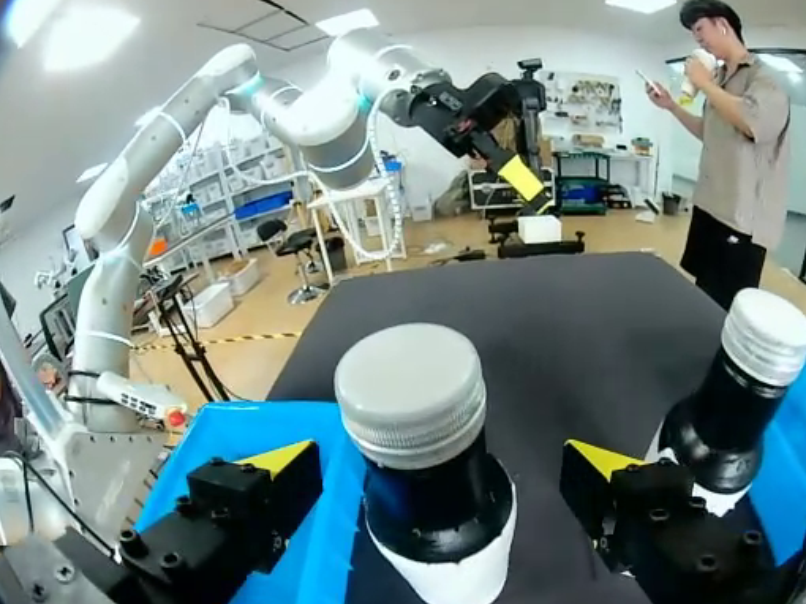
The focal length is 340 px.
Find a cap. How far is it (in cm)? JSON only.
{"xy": [408, 383], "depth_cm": 8.0}
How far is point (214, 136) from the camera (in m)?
3.104
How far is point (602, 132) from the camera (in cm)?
364.0
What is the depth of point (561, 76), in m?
3.227
